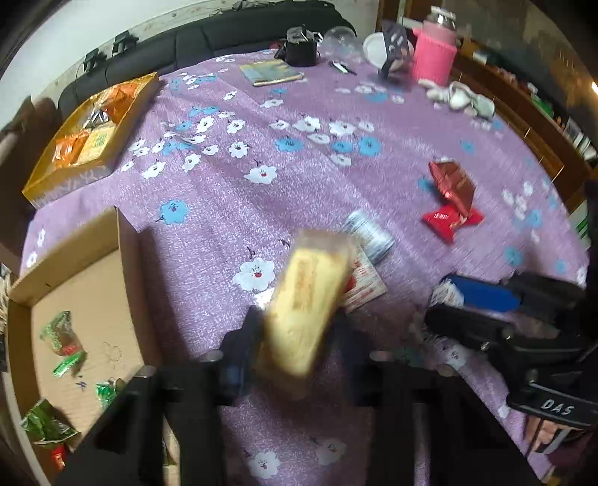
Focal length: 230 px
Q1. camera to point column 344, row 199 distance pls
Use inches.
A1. Approximately 6.7 in.

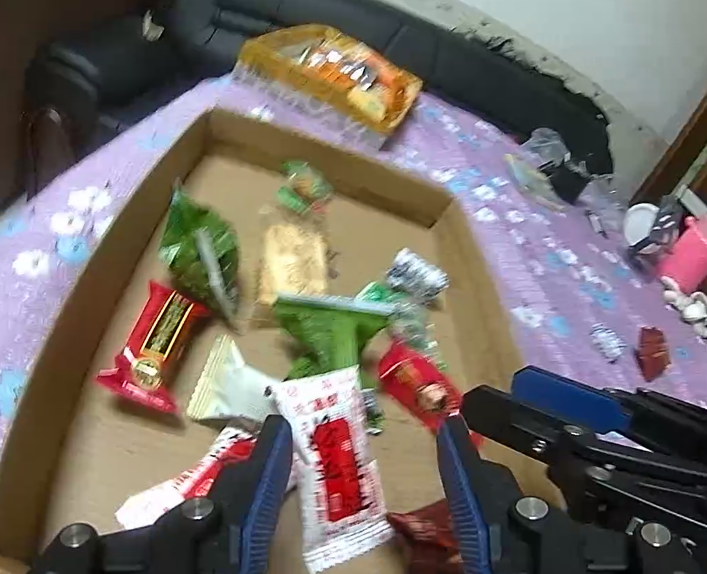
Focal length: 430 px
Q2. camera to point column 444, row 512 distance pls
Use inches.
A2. Approximately 5.6 in.

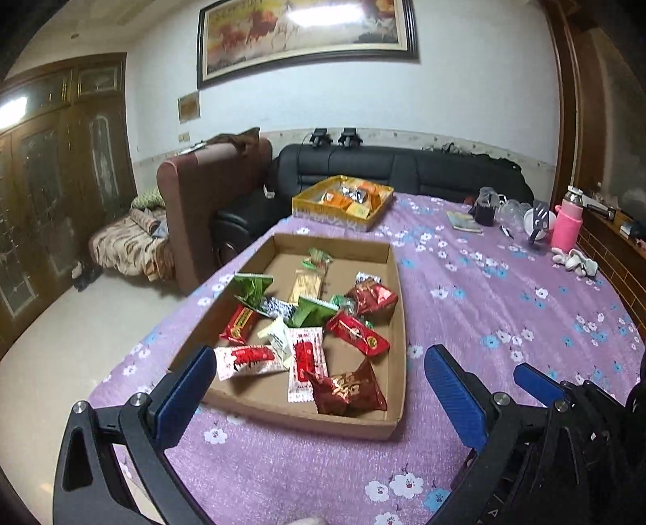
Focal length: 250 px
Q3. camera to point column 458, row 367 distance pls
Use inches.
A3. Approximately 3.3 in.

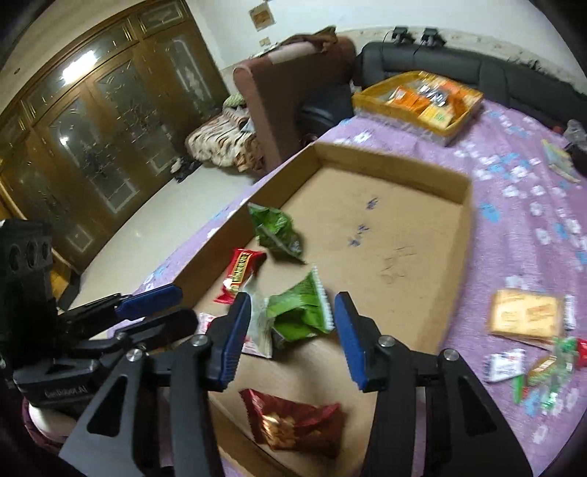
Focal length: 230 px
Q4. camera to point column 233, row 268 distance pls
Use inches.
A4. Approximately 8.1 in.

